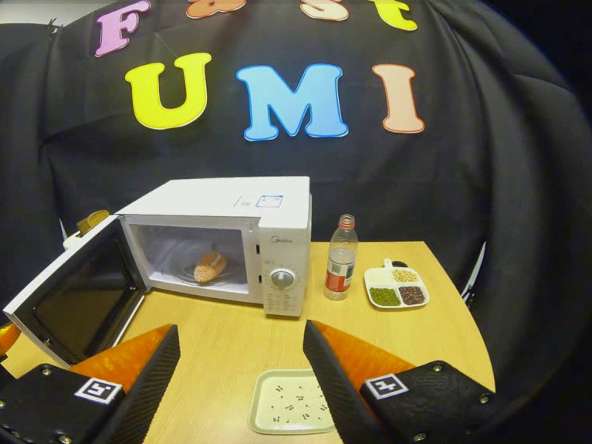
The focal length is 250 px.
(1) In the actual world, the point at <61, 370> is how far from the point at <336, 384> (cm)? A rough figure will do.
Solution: 12
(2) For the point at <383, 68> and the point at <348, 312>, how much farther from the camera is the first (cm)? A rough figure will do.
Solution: 13
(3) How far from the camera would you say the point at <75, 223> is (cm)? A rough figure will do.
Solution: 68
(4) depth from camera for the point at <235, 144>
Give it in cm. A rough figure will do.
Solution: 71
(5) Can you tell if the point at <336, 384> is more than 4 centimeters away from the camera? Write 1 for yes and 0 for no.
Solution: 1
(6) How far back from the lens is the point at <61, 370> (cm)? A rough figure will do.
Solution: 4
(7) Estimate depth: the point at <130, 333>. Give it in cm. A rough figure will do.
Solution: 38
